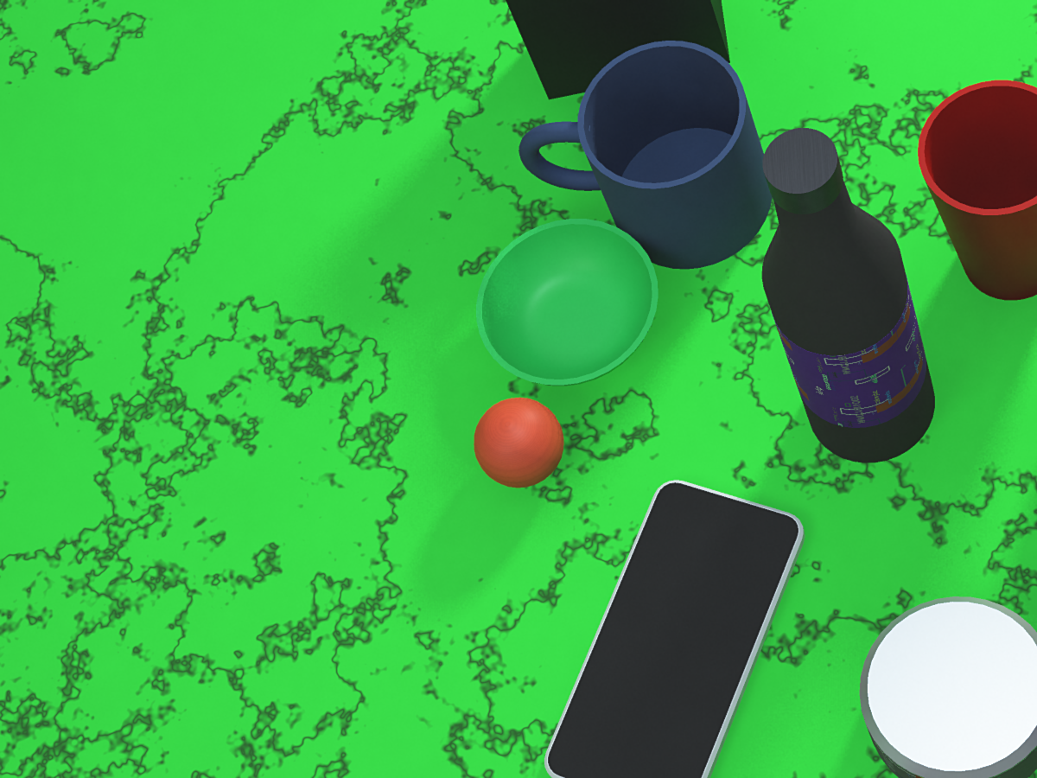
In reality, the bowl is 0.1 meters wide.
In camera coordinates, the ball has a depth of 1.3 meters.
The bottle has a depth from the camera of 1.2 meters.
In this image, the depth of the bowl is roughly 1.4 meters.
